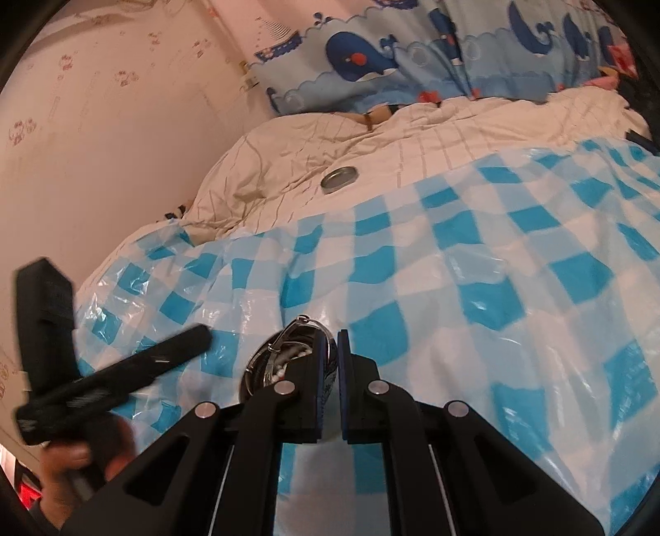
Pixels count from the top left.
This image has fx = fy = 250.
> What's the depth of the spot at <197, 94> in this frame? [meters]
0.884 m
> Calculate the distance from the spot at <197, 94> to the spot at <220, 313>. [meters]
1.219 m
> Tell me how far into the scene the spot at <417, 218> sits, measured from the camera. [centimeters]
33.9 cm
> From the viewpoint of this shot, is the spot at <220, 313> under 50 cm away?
Yep
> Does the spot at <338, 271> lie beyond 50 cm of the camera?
Nope
